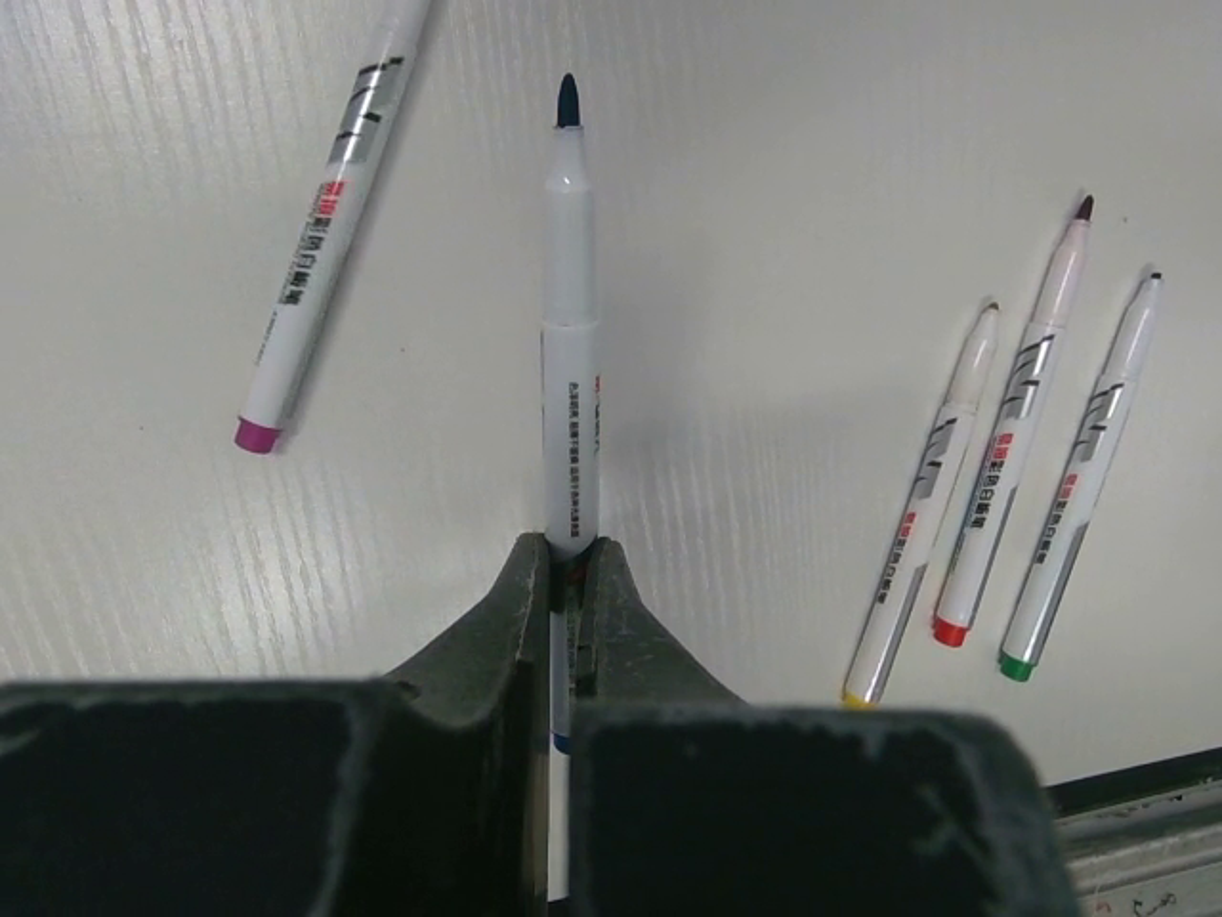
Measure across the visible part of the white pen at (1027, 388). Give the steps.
Actual size ≈ 13.6 cm
Opposite edges: (945, 644), (1089, 195)
Size in the image = √((1089 - 945)² + (644 - 195)²) = 472 px
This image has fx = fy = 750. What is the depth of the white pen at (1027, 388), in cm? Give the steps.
Depth = focal length · actual size / size in the image = 750 · 13.6 / 472 = 21.6 cm
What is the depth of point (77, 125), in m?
0.16
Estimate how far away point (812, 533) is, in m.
0.22
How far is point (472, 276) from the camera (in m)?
0.18
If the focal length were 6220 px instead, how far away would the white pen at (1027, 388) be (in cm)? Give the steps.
Depth = focal length · actual size / size in the image = 6220 · 13.6 / 472 = 179.2 cm
